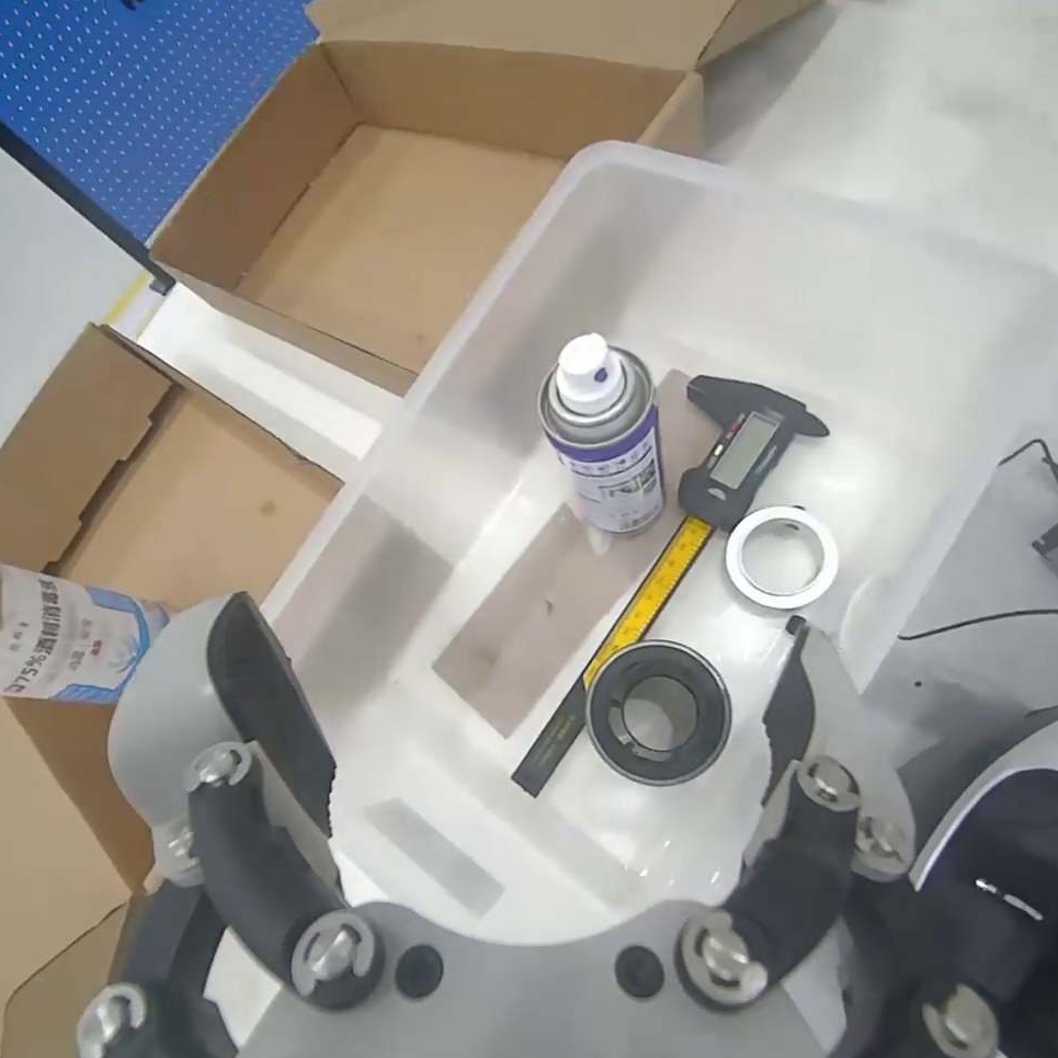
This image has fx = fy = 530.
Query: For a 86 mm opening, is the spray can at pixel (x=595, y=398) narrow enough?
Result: yes
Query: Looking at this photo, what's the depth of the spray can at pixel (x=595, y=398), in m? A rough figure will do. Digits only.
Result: 0.18
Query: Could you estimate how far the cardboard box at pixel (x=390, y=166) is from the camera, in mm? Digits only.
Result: 398
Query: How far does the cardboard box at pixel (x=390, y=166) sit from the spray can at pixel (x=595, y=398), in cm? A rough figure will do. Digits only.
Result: 38
